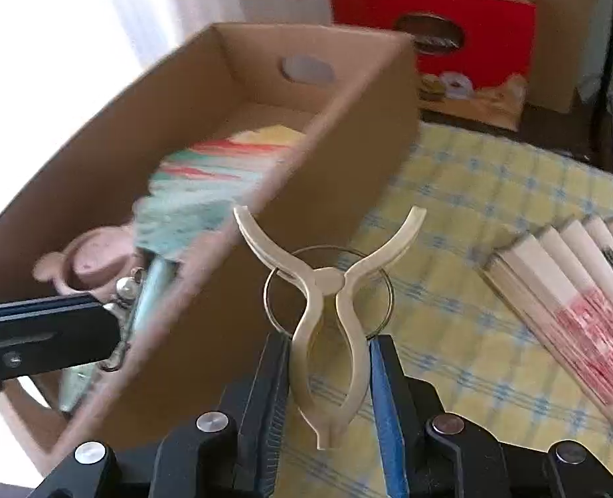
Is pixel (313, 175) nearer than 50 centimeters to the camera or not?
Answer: Yes.
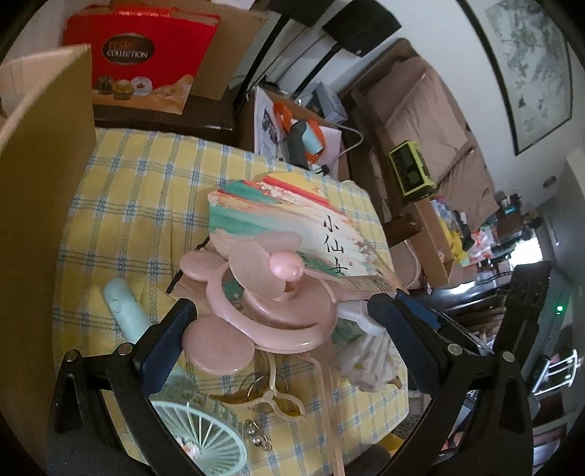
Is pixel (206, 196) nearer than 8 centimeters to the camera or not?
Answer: No.
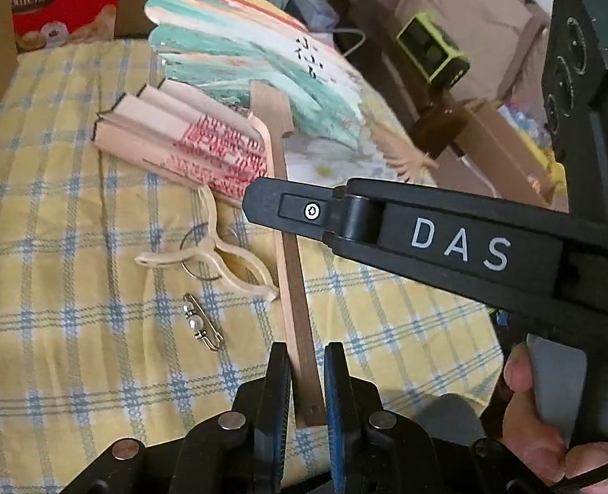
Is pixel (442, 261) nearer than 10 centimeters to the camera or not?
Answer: Yes.
